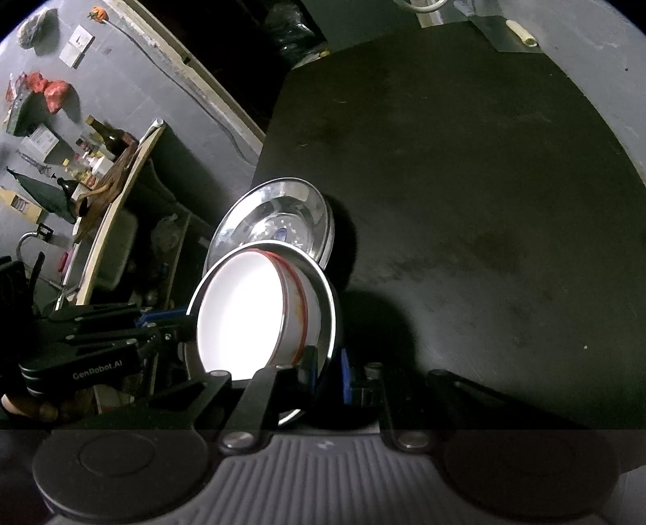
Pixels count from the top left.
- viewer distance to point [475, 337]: 7.9in
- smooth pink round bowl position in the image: not visible
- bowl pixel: [242, 311]
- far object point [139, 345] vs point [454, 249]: point [454, 249]
